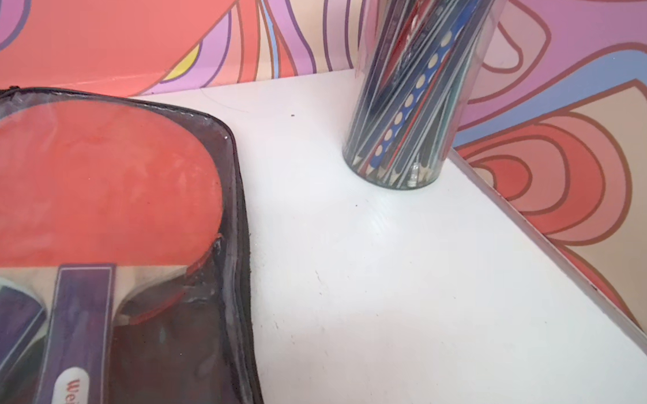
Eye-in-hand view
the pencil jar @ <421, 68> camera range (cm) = 26.3
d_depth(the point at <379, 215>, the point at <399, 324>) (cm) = 6.6
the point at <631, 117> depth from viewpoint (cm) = 29.8
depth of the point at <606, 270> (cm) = 33.3
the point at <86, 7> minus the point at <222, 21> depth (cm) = -5.7
